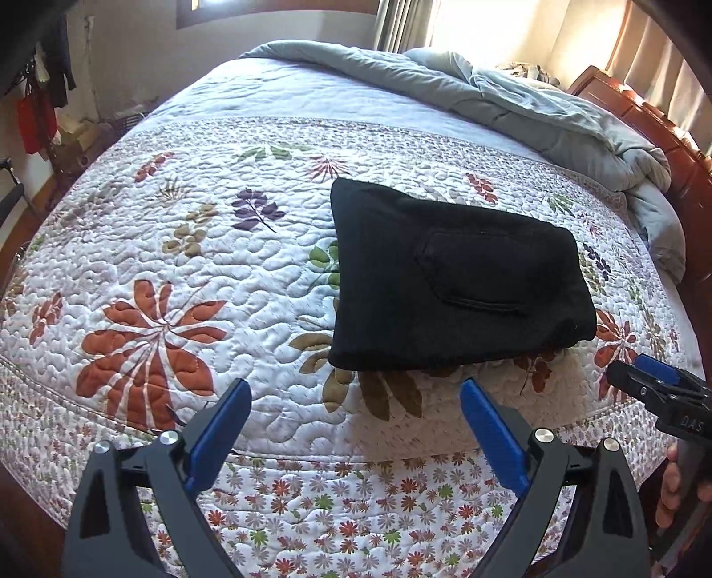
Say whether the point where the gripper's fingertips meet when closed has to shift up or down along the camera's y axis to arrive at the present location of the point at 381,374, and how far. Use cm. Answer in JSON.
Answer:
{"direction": "down", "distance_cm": 2.6}

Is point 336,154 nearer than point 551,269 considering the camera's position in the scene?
No

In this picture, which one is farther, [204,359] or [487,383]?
[487,383]

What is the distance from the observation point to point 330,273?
0.907 feet

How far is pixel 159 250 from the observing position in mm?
253

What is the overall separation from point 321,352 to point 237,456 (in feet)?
0.374

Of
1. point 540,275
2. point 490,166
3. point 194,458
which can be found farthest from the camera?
point 490,166

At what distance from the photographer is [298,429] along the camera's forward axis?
19.3cm

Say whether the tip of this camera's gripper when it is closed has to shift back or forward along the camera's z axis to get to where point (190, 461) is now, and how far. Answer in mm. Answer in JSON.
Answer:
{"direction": "back", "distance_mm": 70}

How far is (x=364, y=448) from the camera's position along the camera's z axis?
0.194 m

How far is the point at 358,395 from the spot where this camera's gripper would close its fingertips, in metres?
0.094

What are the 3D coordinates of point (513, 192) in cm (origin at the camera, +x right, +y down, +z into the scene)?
(31.8, -22.2, 45.2)

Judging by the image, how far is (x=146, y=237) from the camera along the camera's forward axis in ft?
0.850

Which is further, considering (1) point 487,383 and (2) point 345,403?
(1) point 487,383

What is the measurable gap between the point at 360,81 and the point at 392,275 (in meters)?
0.993

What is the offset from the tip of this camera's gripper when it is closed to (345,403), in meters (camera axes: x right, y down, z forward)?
(-0.008, 0.047, 0.079)

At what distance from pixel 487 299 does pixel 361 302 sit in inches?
4.53

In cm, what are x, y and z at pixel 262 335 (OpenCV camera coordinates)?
(-8.1, 2.9, 22.7)

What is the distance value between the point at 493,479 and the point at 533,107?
38.59 inches

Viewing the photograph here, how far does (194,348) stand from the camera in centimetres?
20.5

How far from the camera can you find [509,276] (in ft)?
0.765

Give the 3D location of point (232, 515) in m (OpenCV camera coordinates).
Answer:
(-0.094, 0.163, 0.145)

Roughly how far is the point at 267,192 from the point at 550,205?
55.7cm

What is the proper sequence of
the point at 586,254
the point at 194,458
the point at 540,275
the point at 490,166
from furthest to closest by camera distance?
1. the point at 490,166
2. the point at 586,254
3. the point at 540,275
4. the point at 194,458

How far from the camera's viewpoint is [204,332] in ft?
0.708

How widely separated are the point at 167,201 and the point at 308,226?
0.710 ft

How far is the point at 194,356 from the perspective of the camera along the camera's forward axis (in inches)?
7.96
